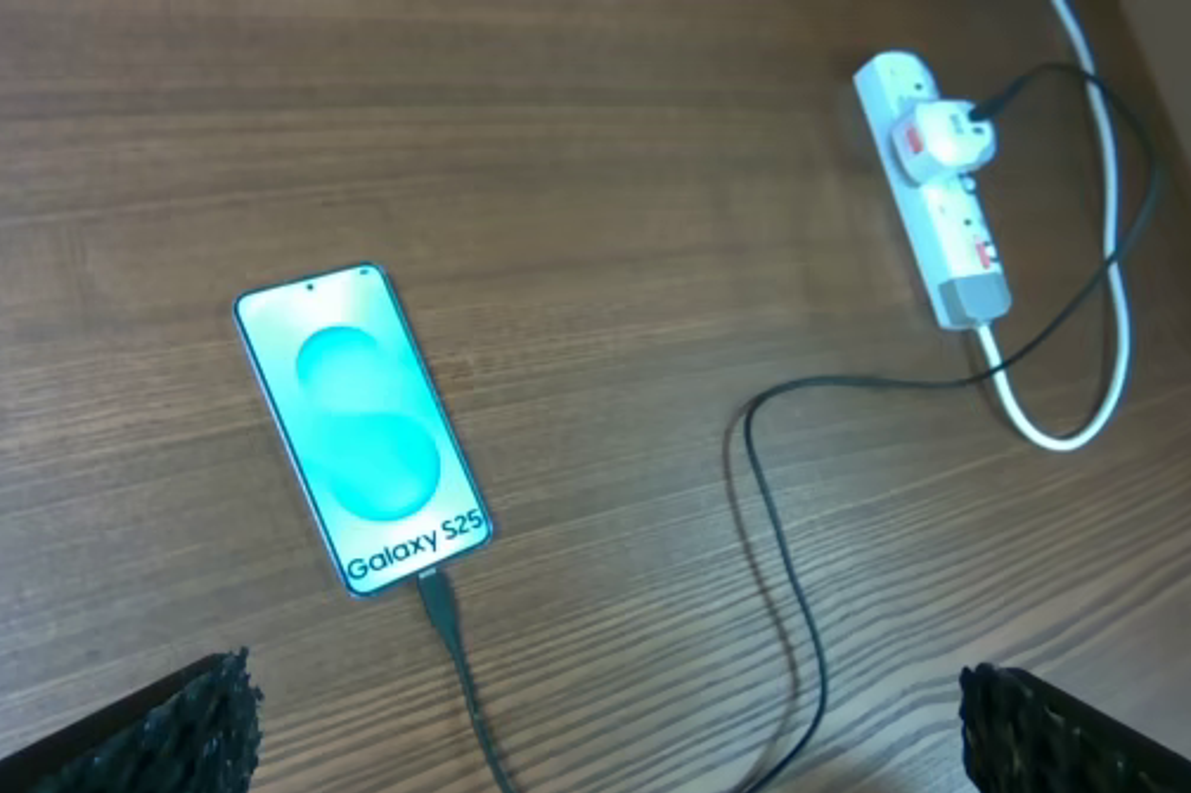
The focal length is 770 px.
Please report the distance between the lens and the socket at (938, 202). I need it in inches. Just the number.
20.8
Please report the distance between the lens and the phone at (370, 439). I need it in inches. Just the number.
13.7
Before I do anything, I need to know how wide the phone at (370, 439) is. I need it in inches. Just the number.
2.7
